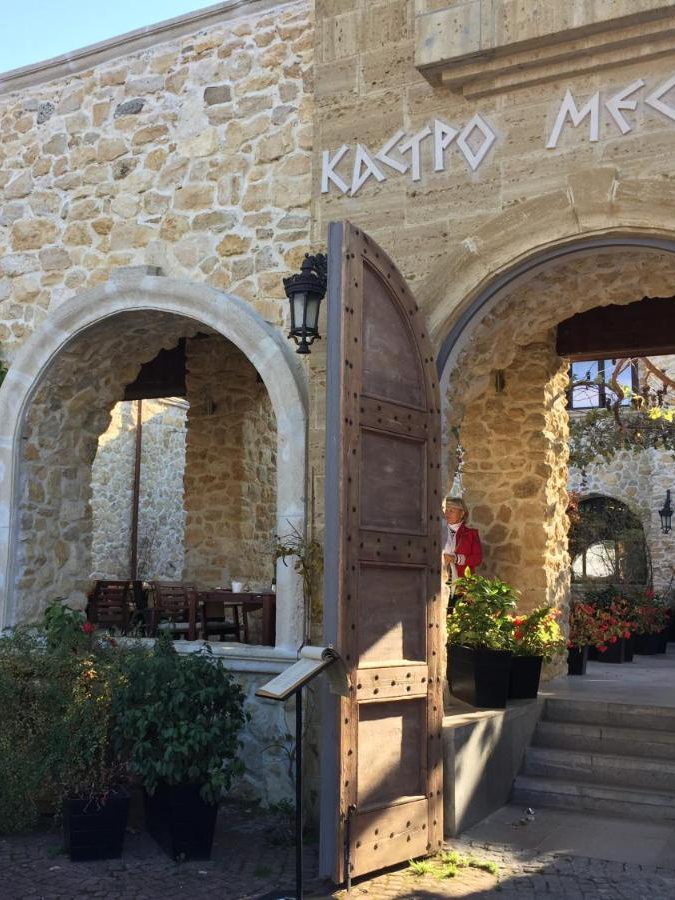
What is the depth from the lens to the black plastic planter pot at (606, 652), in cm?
953.9
